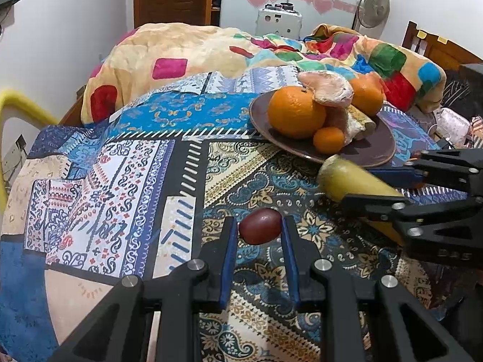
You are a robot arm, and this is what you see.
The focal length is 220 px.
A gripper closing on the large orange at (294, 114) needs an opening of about 6.2 centimeters.
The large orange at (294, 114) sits 21.8 centimeters from the camera.
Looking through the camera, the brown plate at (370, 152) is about 24.8 centimeters away.
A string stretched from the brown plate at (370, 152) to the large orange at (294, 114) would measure 11.0 centimeters.
